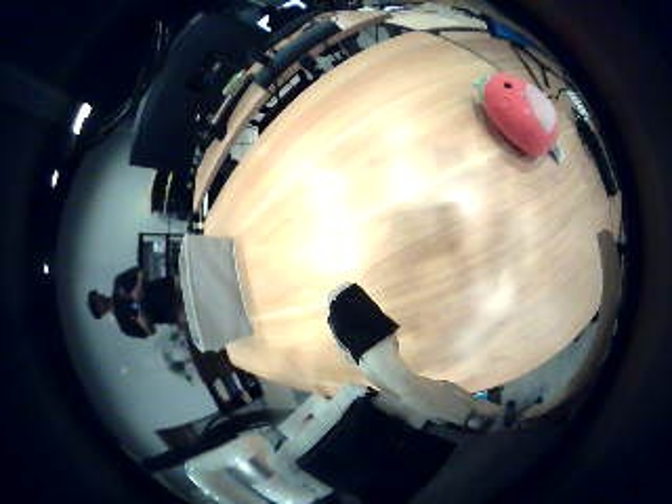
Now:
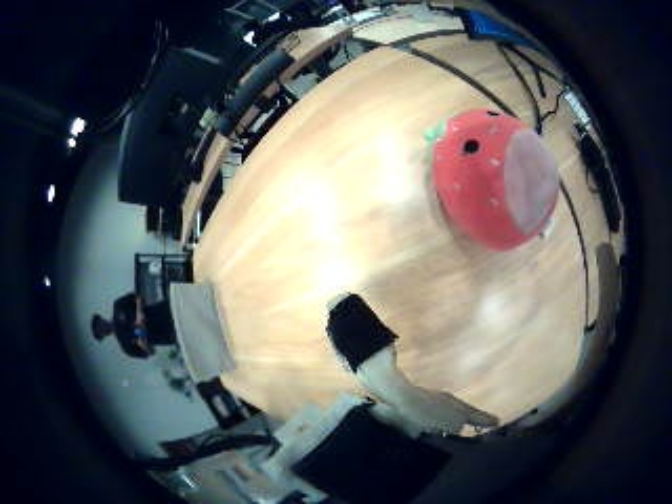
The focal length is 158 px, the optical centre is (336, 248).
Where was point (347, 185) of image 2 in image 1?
[411, 113]
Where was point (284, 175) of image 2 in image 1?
[338, 111]
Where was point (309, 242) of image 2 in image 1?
[374, 158]
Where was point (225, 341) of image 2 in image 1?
[243, 302]
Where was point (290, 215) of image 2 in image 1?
[349, 139]
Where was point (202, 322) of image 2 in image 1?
[218, 279]
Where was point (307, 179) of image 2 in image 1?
[367, 110]
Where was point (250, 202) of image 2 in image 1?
[293, 141]
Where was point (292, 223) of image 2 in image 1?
[352, 146]
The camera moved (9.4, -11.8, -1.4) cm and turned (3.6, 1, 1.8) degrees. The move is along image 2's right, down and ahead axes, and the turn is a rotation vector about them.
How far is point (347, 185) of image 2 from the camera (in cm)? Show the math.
Match in image 1: (411, 113)
Lens distortion: too large to triangulate
Depth by eye ≈ 21.5 cm
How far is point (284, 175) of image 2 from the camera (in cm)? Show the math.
Match in image 1: (338, 111)
Lens distortion: too large to triangulate
Depth by eye ≈ 29.0 cm
